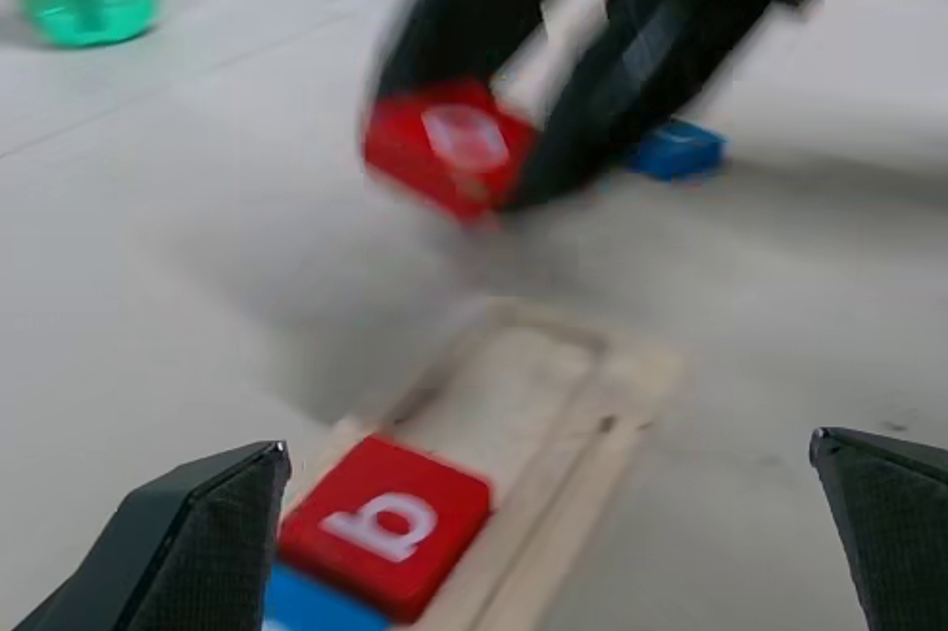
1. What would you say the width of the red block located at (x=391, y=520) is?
0.032 m
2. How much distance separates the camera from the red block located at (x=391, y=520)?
0.140 m
